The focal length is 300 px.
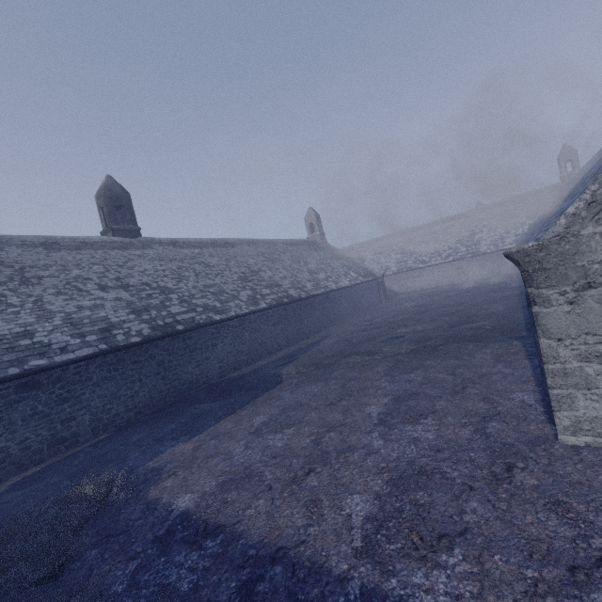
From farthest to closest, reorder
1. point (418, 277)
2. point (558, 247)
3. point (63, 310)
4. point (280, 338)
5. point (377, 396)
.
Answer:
point (418, 277)
point (280, 338)
point (63, 310)
point (377, 396)
point (558, 247)

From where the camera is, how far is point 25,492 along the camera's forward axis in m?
7.60

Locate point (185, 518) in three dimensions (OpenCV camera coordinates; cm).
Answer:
(-200, 378, 523)

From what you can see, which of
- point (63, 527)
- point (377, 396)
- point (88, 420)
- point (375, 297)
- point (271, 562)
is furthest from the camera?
point (375, 297)

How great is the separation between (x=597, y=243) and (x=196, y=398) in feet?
42.4

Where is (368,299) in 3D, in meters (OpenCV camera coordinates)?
(6.92, -0.15, 30.98)

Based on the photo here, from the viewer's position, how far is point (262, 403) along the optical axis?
400 inches

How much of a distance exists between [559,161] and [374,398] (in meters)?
43.7

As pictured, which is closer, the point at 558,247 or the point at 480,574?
the point at 480,574

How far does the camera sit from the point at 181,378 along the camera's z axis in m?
13.4

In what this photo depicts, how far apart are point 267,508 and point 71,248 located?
17.0 m

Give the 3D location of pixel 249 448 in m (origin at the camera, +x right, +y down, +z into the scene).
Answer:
(-1.23, 3.54, 7.23)

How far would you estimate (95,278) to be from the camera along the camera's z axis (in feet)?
47.1

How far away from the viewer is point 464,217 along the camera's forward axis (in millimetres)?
41438

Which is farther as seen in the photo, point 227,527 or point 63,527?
point 63,527

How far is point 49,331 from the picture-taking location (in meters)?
10.7

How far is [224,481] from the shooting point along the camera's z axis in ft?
20.0

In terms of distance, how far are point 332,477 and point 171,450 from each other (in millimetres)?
4939

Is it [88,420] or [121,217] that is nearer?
[88,420]

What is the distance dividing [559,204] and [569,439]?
14.3 m

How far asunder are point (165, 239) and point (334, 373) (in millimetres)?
15826

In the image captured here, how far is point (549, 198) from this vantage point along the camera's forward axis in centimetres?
3534

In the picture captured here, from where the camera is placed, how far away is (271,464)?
249 inches
